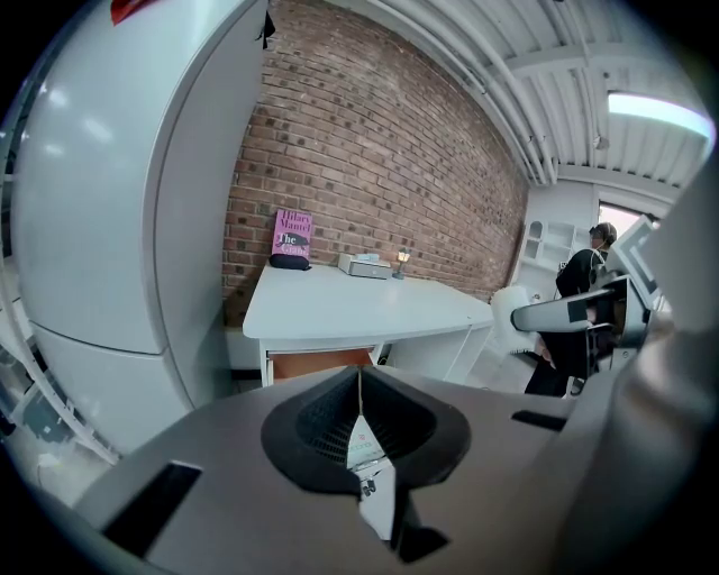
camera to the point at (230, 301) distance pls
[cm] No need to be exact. Approximately 74 cm
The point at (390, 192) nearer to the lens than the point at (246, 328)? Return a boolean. False
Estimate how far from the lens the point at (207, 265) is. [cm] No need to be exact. Approximately 45 cm
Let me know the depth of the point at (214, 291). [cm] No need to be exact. Approximately 54 cm
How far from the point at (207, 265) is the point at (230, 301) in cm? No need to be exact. Approximately 36 cm
